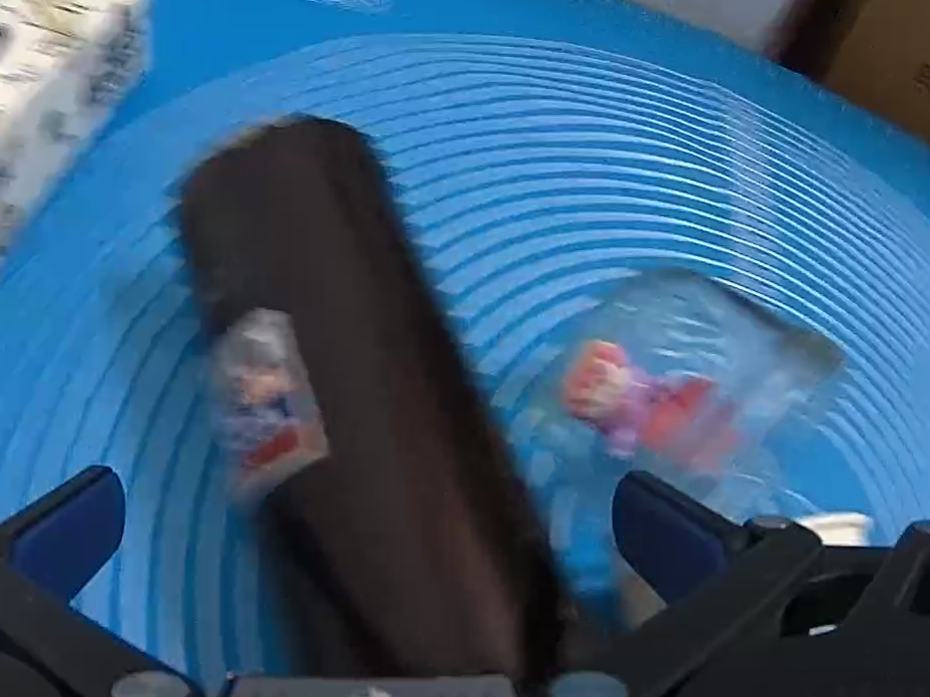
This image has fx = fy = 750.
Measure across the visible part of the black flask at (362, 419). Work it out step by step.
Physical size ≈ 5.7 cm
Edges: (229, 469), (473, 378)
Apparent size = √((473 - 229)² + (469 - 378)²) = 260 px
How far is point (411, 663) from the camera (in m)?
0.118
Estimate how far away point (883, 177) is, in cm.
35.2
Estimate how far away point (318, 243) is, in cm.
16.6
